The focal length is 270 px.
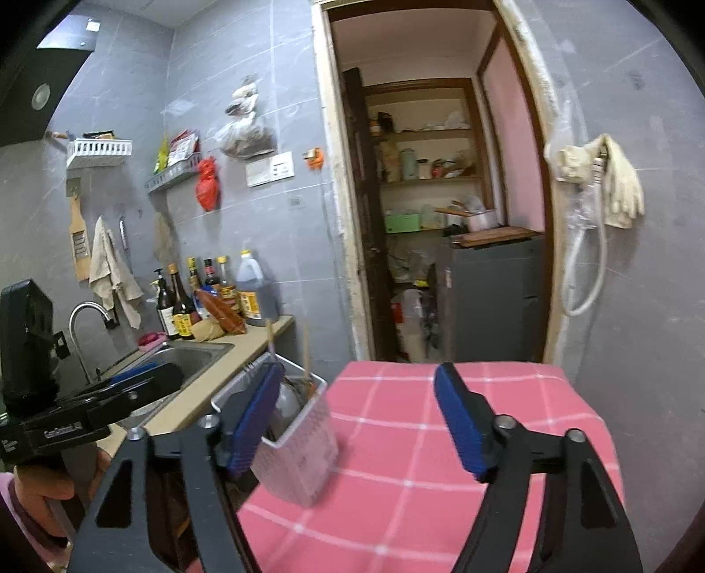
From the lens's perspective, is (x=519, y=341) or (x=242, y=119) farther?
(x=519, y=341)

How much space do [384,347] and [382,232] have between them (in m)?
0.74

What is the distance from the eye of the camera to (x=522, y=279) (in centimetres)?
107.0

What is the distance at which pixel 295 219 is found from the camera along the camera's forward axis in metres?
0.82

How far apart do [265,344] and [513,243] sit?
3.504 feet

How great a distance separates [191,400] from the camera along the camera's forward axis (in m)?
0.48

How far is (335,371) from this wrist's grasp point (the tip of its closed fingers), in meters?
0.88

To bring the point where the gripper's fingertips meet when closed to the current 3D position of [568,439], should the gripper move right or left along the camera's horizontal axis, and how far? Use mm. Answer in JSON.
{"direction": "right", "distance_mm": 72}

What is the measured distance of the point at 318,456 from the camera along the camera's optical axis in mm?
290

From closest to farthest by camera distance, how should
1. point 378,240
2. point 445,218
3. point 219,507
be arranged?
point 219,507, point 378,240, point 445,218

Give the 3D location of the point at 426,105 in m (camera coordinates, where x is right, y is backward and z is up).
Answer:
(0.561, -1.678, 1.498)

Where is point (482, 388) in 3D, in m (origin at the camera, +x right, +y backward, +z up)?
(0.220, -0.413, -0.156)

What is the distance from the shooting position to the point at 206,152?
81.0 cm

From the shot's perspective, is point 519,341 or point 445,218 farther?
point 445,218

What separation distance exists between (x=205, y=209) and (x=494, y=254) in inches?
45.99

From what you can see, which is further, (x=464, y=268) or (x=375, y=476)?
(x=464, y=268)

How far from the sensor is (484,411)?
81mm

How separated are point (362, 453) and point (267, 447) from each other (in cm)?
17.7

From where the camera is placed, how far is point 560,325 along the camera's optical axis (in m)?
0.73

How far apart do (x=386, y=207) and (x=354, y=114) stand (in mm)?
787

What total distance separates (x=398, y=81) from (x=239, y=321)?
76.51 inches

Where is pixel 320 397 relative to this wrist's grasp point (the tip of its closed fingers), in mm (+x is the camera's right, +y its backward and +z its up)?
(-39, -167, -78)

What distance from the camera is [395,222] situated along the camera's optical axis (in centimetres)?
187.1

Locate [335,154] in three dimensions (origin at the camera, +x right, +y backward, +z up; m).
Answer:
(-0.056, -0.743, 0.434)

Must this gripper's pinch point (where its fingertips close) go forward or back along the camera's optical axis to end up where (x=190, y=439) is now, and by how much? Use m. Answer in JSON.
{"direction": "back", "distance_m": 0.062}

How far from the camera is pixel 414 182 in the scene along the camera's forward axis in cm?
185.3

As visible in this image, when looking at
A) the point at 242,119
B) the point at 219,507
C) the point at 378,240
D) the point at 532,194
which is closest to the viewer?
the point at 219,507
